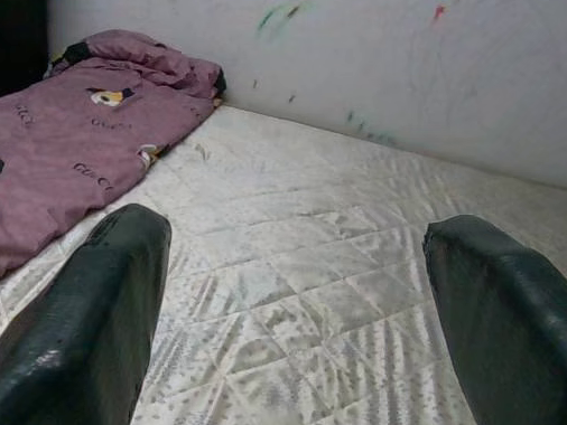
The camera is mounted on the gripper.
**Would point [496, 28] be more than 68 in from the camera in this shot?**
no

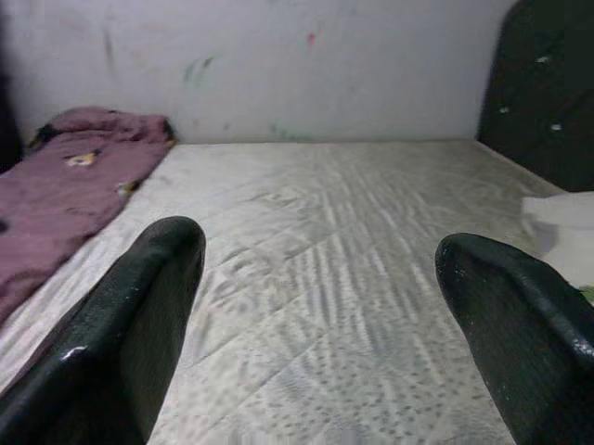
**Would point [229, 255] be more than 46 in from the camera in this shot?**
no

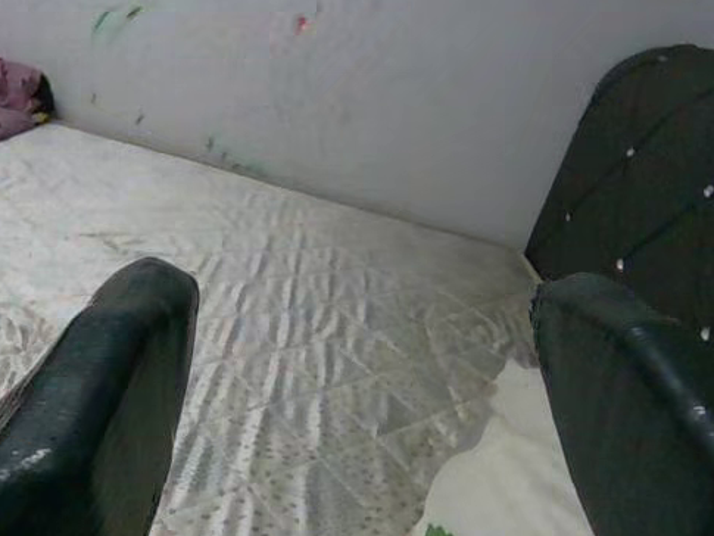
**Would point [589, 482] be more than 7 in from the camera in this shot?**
no

